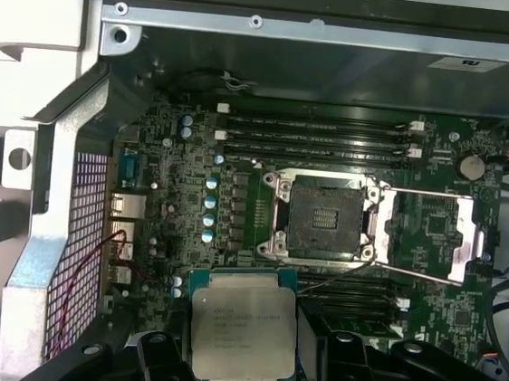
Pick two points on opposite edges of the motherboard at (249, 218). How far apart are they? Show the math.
Physical span ≈ 30.6 cm
Edge pixels: (112, 204), (496, 243)
Apparent span = √((496 − 112)² + (243 − 204)²) = 386 px
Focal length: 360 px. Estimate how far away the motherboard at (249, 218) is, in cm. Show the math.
Distance from the camera = focal length × physical span / apparent span = 360 × 30.6 / 386 = 28.5 cm
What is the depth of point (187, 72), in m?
0.227
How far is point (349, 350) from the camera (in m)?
0.105
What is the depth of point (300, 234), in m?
0.284
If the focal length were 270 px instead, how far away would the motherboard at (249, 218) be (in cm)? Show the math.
Distance from the camera = focal length × physical span / apparent span = 270 × 30.6 / 386 = 21.4 cm
